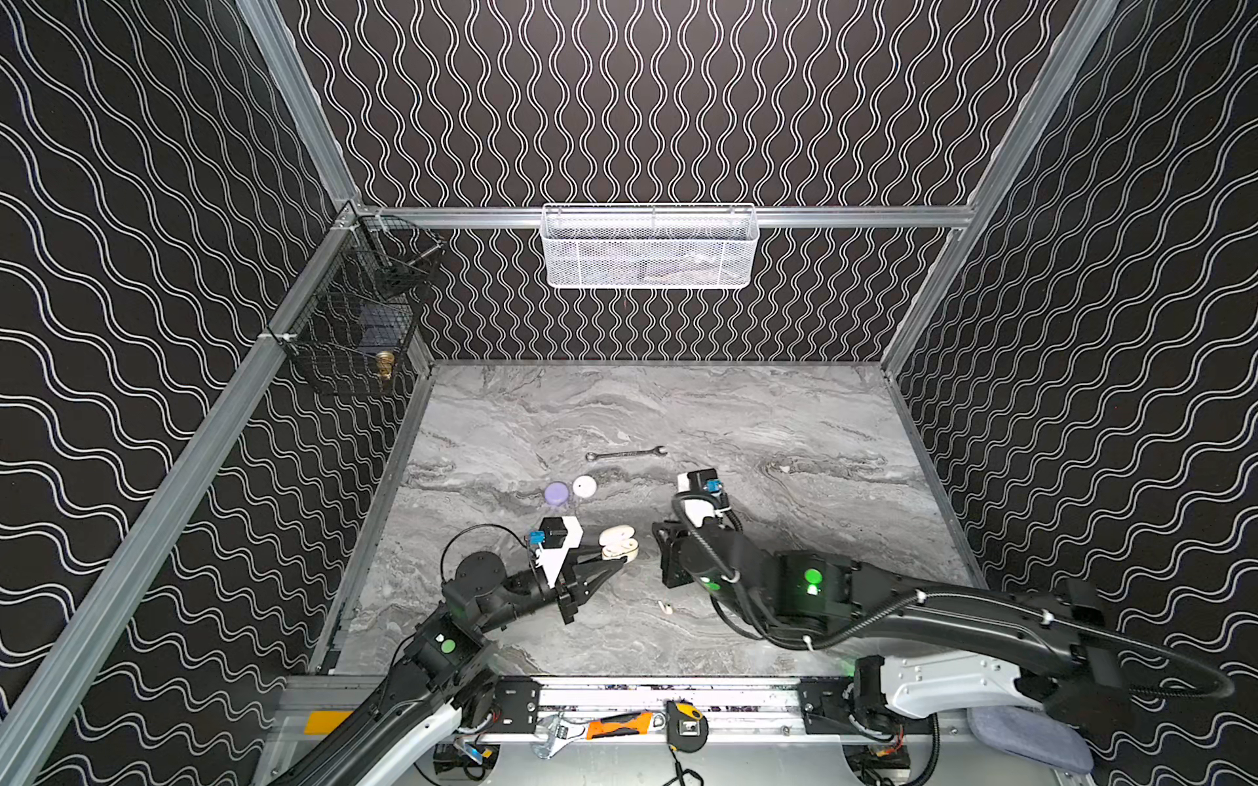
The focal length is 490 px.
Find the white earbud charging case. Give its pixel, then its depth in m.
(580, 482), 1.004 m
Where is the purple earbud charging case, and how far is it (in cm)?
(557, 493), 98.2 cm
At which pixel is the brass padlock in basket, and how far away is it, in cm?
(384, 359), 83.2 cm
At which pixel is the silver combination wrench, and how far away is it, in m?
(658, 450), 1.061 m
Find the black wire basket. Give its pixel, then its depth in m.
(353, 331), 0.949 m
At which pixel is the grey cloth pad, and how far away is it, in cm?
(1020, 732), 71.8 cm
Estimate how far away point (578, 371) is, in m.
1.21
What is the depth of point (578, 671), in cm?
79.9
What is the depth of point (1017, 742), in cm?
70.6
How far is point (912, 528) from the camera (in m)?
0.96
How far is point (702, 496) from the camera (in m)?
0.57
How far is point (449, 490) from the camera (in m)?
1.01
